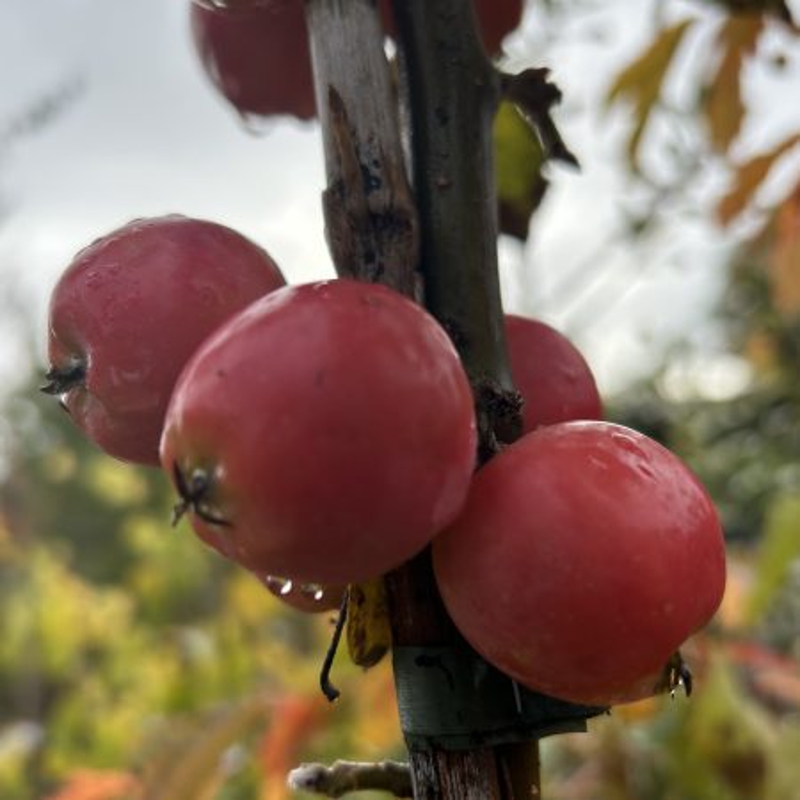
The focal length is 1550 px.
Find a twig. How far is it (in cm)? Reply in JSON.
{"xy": [331, 653], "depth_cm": 22.2}
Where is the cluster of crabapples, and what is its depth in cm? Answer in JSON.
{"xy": [388, 456], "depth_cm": 19.0}
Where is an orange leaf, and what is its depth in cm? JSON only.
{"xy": [646, 80], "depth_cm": 44.4}
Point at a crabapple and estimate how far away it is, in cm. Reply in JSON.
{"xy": [144, 322], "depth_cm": 21.5}
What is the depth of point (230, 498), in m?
0.191
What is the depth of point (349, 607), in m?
0.225
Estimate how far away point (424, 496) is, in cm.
19.2
